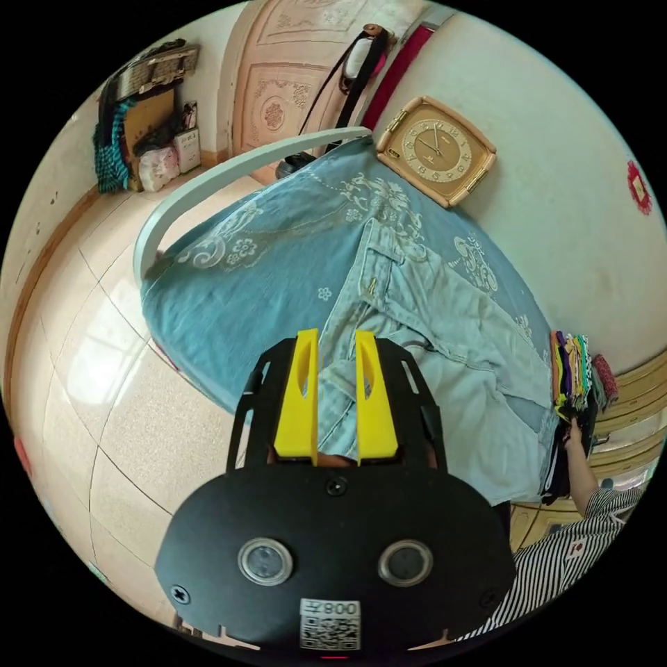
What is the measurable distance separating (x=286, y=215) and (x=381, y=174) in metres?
0.538

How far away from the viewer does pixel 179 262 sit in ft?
0.914

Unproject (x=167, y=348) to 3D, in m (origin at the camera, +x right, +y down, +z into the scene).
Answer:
(-0.302, 0.017, 0.273)

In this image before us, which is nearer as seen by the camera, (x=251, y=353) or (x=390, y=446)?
(x=390, y=446)

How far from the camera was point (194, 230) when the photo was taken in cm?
30.4

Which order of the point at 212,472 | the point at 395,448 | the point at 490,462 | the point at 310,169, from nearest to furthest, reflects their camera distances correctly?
the point at 395,448 → the point at 490,462 → the point at 310,169 → the point at 212,472

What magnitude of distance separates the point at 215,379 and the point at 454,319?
56.8 cm

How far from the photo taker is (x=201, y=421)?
0.789 meters

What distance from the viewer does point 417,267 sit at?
419 millimetres

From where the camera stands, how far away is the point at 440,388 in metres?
0.370

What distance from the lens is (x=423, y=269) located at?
1.399 feet

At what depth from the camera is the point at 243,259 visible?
33.7cm

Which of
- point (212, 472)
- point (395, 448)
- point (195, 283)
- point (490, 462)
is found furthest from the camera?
point (212, 472)

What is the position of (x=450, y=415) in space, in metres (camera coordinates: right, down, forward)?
(0.254, 0.167, 0.366)

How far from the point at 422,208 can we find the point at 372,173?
9.45 inches

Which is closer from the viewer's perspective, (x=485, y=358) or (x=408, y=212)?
(x=485, y=358)

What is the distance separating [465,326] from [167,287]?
72.1 centimetres

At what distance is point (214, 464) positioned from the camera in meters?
0.744

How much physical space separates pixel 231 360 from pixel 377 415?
0.280m

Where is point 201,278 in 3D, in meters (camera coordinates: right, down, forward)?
(-0.243, -0.109, 0.295)

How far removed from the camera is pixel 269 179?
1208mm

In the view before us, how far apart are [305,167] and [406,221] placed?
1.288ft

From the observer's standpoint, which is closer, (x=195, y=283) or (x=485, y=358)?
(x=195, y=283)
